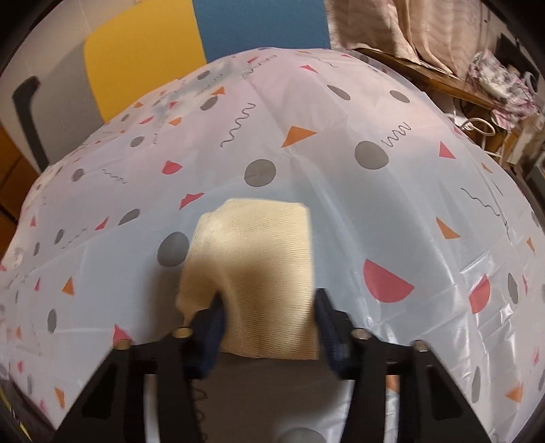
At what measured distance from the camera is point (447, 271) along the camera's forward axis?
10.8 cm

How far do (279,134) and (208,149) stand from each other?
0.276ft

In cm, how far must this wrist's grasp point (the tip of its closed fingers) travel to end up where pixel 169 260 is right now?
8.5

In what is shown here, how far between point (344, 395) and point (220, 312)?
3.55 inches

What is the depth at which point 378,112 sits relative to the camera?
17.7cm

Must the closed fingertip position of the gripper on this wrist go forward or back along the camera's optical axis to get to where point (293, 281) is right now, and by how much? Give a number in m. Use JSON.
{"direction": "back", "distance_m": 0.023}

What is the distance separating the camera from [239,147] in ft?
0.66

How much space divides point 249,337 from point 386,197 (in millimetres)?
130

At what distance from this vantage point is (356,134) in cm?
15.4

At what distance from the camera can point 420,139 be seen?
166 millimetres

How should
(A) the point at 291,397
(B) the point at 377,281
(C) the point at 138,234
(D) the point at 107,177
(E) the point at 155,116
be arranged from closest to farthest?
(A) the point at 291,397
(B) the point at 377,281
(C) the point at 138,234
(D) the point at 107,177
(E) the point at 155,116

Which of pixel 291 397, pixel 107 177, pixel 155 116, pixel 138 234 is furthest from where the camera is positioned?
pixel 155 116

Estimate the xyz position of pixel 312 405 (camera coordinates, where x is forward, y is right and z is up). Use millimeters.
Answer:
(93, 25, -99)

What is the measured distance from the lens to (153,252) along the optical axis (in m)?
0.16

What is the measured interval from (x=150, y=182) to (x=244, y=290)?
205 millimetres

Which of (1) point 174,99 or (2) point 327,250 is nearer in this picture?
(2) point 327,250

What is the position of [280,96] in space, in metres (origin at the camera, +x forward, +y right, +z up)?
(0.199, 0.011, 0.159)

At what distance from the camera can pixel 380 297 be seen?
11.8cm

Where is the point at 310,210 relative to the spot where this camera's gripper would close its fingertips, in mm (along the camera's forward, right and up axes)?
(23, 28, 56)

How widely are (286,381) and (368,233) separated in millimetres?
110

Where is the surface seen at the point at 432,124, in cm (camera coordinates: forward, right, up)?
(18.0, 20.9, 14.6)

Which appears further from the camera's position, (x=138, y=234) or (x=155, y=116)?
(x=155, y=116)

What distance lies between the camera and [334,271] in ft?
0.43

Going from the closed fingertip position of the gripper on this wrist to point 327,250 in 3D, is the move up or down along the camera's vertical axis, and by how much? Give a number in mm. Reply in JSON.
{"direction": "up", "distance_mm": 28}

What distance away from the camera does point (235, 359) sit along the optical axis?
112mm

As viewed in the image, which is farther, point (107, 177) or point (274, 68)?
point (107, 177)

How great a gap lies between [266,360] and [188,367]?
62mm
